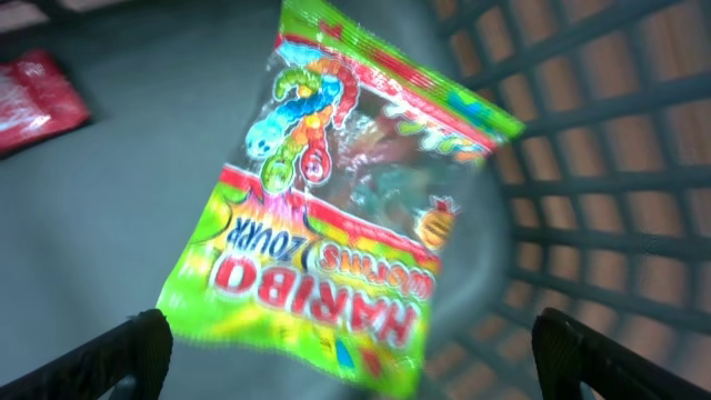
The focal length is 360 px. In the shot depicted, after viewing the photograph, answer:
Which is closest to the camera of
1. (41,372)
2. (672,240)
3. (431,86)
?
(41,372)

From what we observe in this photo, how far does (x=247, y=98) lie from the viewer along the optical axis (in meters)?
0.189

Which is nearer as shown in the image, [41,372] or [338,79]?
[41,372]

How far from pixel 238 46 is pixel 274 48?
2.0cm

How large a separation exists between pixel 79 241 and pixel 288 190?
0.099 m

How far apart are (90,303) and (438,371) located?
0.582ft

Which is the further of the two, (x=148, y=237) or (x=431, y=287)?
(x=431, y=287)

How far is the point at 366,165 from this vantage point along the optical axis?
7.46 inches

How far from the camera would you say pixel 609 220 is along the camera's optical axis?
171 millimetres

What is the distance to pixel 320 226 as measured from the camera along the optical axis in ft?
0.598

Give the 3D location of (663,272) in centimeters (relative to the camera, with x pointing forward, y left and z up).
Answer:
(15.4, -13.3, -3.1)

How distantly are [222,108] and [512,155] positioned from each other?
16.2 cm

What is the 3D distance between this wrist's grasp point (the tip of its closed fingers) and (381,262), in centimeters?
9.5

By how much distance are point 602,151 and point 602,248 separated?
0.050 meters

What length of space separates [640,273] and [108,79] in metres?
0.262

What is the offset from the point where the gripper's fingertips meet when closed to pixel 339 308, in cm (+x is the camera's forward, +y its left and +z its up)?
(8.8, 0.8, -2.1)

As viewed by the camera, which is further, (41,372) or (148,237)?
(148,237)

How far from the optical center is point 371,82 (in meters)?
0.191

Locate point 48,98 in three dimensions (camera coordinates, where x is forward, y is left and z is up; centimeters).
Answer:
(15.7, 13.5, 4.5)

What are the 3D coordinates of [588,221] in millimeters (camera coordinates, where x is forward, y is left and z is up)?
(181, -117, -11)

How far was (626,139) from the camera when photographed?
0.493 ft

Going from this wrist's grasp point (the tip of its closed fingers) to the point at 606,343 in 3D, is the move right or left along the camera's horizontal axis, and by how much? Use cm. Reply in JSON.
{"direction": "right", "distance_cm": 5.1}

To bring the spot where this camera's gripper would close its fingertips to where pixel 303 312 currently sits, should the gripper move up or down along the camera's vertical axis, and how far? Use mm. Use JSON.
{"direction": "down", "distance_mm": 22}

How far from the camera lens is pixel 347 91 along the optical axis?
188 mm

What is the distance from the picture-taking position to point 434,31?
21.2 centimetres

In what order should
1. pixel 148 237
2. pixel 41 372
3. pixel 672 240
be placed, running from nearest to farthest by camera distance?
pixel 41 372 → pixel 672 240 → pixel 148 237

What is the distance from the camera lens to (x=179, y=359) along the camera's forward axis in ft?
0.587
